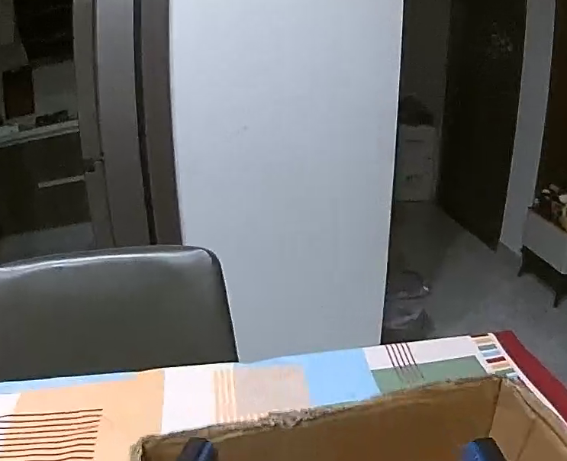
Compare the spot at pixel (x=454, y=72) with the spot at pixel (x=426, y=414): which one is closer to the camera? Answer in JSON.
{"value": "spot at pixel (x=426, y=414)"}
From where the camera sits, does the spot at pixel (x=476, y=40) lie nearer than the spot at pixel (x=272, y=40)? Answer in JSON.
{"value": false}
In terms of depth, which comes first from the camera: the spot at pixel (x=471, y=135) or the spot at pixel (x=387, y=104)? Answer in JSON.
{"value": "spot at pixel (x=387, y=104)"}
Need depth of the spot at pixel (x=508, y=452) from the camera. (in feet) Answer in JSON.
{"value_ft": 0.8}
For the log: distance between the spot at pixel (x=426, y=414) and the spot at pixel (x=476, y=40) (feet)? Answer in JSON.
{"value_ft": 10.0}
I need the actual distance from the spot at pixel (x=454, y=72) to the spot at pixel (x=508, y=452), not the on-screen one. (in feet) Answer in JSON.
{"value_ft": 10.7}
